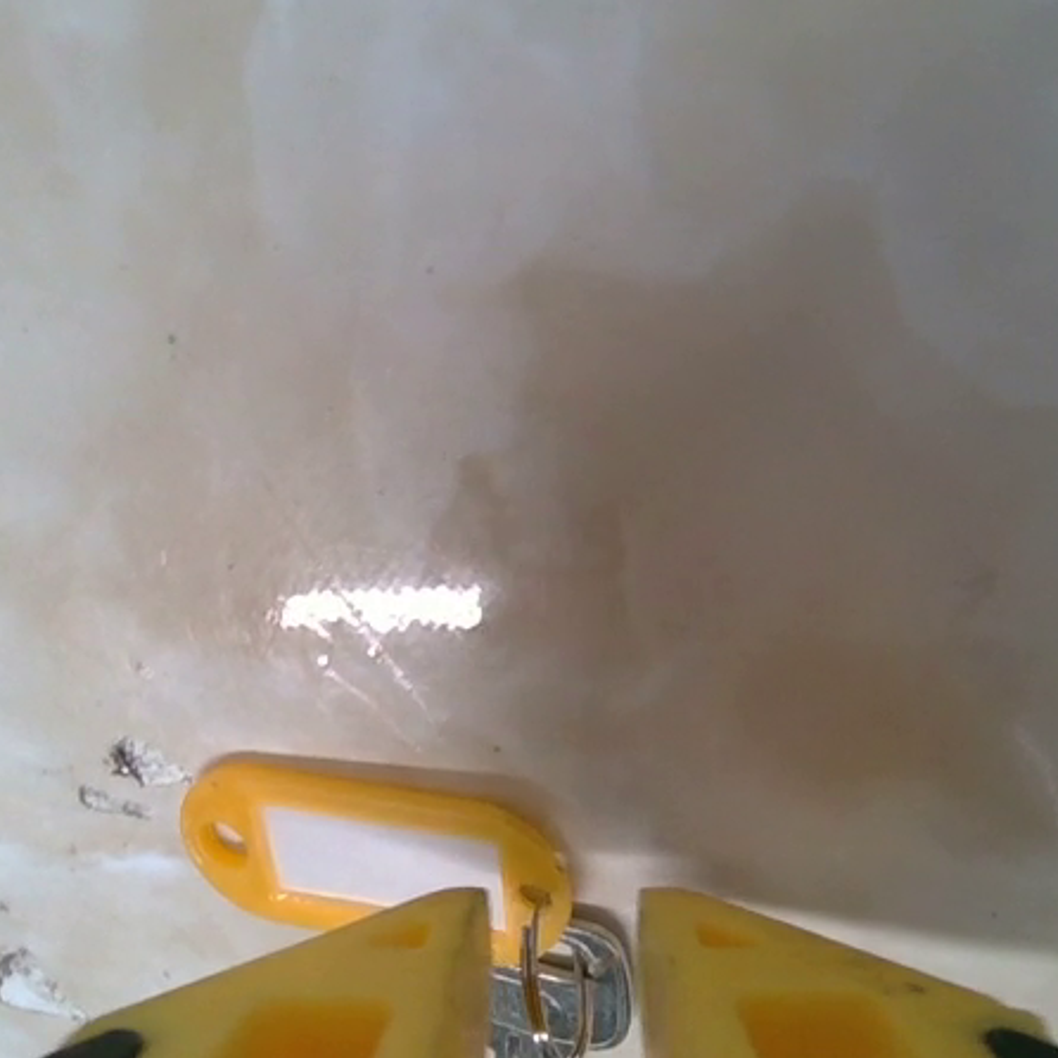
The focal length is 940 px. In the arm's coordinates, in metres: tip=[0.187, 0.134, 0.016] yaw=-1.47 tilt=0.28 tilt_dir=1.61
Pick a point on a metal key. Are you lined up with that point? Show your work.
Metal key: at (553, 1009)
Where the gripper would land: (588, 871)
Gap right in the image ≈ -0.003 m
Gap up in the image ≈ -0.023 m
Image right, in the arm's axes = (cos(yaw), sin(yaw)) = (cos(-1.47), sin(-1.47)) = (0.101, -0.995)
Image up, in the arm's axes = (-sin(yaw), cos(yaw)) = (0.995, 0.101)
Move = gap right × image right + gap up × image up = -0.003 × (0.101, -0.995) + (-0.023) × (0.995, 0.101) = (-0.023, 0.001) m
Target = tip + move = (0.187, 0.134) + (-0.023, 0.001) = (0.164, 0.135) m
Distance to move = √((-0.023)² + 0.001²) = 0.023 m
Lined up (within 0.02 m)? 0.023 ≥ 0.02, so no
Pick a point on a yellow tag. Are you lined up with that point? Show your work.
Yellow tag: at (371, 850)
Where the gripper would land: (588, 871)
Gap right in the image ≈ -0.024 m
Gap up in the image ≈ -0.002 m
Image right, in the arm's axes = (cos(yaw), sin(yaw)) = (cos(-1.47), sin(-1.47)) = (0.101, -0.995)
Image up, in the arm's axes = (-sin(yaw), cos(yaw)) = (0.995, 0.101)
Move = gap right × image right + gap up × image up = -0.024 × (0.101, -0.995) + (-0.002) × (0.995, 0.101) = (-0.004, 0.024) m
Target = tip + move = (0.187, 0.134) + (-0.004, 0.024) = (0.183, 0.158) m
Distance to move = √((-0.004)² + 0.024²) = 0.024 m
Lined up (within 0.02 m)? 0.024 ≥ 0.02, so no
